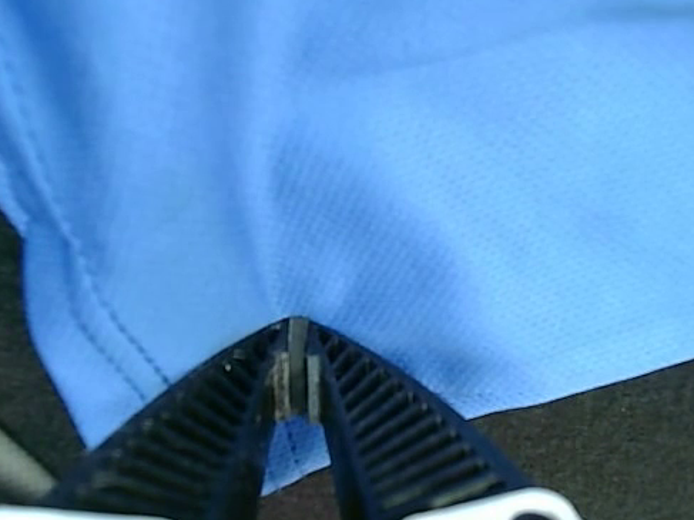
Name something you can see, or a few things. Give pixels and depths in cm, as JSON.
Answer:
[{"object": "blue shirt", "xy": [485, 147], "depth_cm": 12.1}]

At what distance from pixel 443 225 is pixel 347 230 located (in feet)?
0.061

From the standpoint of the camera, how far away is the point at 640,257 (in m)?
0.133

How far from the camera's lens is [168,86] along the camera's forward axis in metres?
0.109

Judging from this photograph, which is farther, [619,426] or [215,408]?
[619,426]

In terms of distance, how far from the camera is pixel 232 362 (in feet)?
0.362

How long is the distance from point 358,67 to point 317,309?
4.7 centimetres

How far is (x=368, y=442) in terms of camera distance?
0.093 metres

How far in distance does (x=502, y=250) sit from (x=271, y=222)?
45mm

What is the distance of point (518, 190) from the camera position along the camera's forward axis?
125 mm

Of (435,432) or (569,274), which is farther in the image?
(569,274)

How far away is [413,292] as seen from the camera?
0.128 meters

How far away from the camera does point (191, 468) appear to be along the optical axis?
8.7 cm

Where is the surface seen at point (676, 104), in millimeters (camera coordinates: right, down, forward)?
(63, -30, 123)

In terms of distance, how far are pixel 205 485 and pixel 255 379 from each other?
25 mm

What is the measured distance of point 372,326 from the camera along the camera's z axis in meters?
0.131

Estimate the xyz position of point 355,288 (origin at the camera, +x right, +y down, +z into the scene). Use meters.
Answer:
(0.002, 0.006, 0.128)
